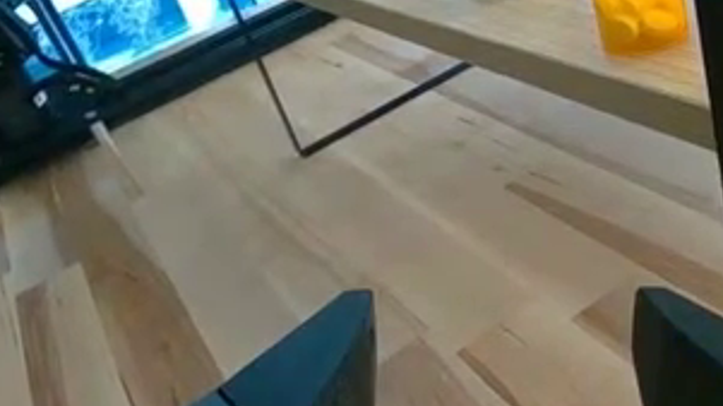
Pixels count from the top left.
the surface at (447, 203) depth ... 43.5cm.
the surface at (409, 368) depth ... 33.8cm.
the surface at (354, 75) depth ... 64.0cm.
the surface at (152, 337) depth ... 42.8cm.
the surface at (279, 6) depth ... 80.7cm.
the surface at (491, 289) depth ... 36.1cm.
